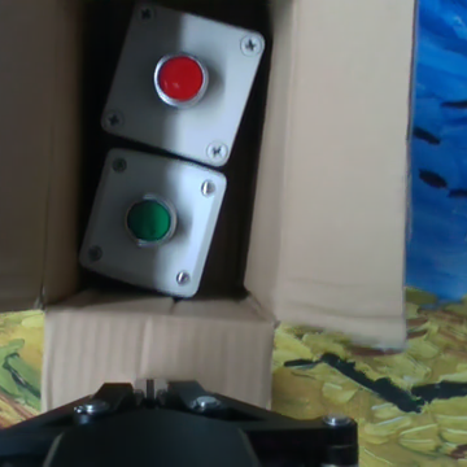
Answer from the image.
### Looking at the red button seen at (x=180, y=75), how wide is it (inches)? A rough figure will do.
1

